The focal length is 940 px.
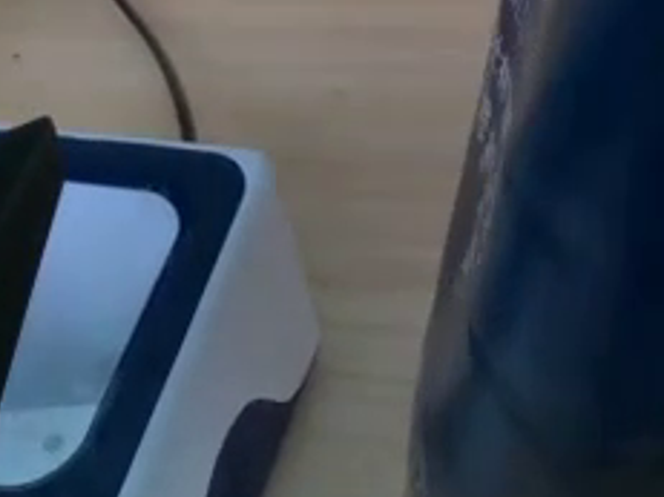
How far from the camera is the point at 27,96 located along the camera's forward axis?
0.358m

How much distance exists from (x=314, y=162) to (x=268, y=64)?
0.198ft

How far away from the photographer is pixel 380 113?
325 millimetres

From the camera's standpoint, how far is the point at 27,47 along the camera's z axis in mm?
382

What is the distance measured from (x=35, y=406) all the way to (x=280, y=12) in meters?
0.240

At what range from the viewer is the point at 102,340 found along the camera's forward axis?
0.593 feet

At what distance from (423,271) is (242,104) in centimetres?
10.7

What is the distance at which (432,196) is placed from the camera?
29.2 cm

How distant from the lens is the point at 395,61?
1.131ft

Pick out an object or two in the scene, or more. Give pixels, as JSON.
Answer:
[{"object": "tube", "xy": [628, 242]}]

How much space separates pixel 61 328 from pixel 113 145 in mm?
49

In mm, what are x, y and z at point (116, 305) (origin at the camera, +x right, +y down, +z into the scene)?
(-41, 11, 185)

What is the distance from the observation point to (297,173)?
0.310 metres

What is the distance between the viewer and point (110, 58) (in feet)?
1.211

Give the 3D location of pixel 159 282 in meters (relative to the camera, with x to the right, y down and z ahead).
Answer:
(-0.033, 0.007, 0.186)
